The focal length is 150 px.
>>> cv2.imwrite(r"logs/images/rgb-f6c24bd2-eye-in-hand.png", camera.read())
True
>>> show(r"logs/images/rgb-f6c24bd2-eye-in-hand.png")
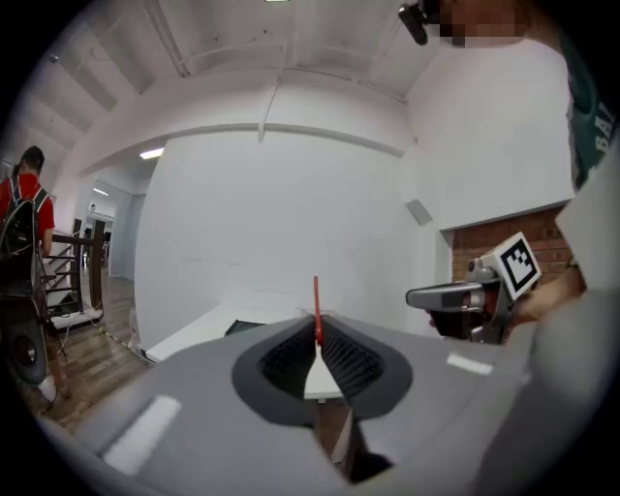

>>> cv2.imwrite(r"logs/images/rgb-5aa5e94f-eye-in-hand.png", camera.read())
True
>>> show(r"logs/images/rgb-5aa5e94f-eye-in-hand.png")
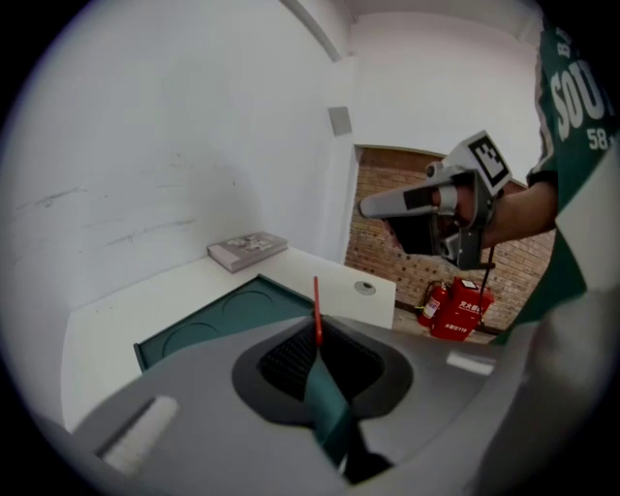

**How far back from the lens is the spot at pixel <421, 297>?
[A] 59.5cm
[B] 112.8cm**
B

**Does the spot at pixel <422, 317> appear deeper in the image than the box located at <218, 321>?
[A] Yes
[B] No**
A

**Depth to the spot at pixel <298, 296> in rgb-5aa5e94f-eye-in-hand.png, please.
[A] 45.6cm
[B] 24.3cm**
B

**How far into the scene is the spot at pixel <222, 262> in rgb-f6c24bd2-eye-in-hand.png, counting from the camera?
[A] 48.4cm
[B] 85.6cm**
B

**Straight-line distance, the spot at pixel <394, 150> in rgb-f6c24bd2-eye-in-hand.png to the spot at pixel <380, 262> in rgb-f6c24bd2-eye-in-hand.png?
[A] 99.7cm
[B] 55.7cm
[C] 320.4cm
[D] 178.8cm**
A

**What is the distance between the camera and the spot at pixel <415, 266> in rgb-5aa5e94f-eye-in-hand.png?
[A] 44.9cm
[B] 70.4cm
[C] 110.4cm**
C

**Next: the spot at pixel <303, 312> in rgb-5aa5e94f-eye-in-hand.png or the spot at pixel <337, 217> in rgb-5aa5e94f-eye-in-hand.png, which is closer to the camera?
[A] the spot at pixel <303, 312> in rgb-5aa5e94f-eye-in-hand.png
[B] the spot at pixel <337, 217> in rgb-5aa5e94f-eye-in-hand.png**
A

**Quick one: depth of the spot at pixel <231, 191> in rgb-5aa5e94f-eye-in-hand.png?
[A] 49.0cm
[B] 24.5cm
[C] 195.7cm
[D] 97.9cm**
A

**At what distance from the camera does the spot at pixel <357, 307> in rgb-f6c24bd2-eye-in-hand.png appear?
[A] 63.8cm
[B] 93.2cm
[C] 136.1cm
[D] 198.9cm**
B

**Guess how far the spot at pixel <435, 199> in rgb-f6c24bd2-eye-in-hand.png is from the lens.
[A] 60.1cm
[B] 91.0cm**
B

